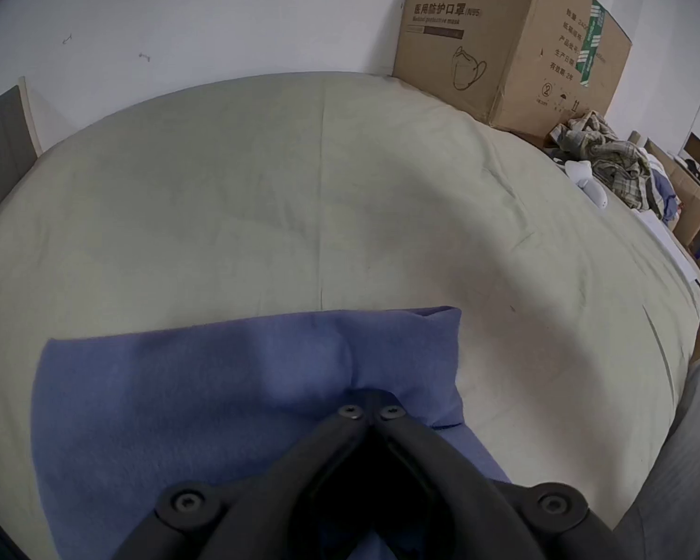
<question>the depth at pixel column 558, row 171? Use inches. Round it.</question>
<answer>around 15 inches</answer>
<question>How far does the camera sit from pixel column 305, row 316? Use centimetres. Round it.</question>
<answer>around 14 centimetres</answer>
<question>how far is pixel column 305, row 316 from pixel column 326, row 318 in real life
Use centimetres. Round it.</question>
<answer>around 1 centimetre</answer>
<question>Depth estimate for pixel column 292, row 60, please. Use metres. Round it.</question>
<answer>around 0.72 metres</answer>
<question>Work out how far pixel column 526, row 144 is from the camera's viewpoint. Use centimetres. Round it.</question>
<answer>around 45 centimetres</answer>
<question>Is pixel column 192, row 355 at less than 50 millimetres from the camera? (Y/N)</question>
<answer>N</answer>
